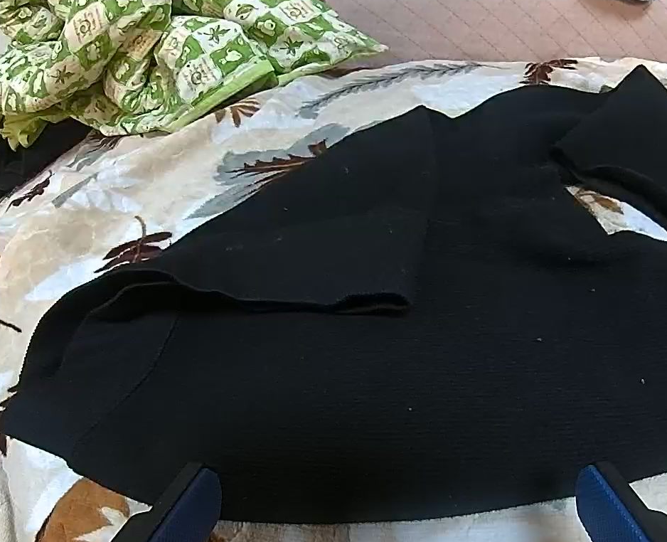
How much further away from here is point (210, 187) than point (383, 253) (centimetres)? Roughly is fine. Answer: About 13 cm.
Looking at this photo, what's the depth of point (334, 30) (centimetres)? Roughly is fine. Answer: About 46 cm.
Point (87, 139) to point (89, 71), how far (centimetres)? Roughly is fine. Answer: About 15 cm.
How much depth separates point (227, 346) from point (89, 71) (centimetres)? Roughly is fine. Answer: About 25 cm.
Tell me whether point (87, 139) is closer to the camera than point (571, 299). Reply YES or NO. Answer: NO.
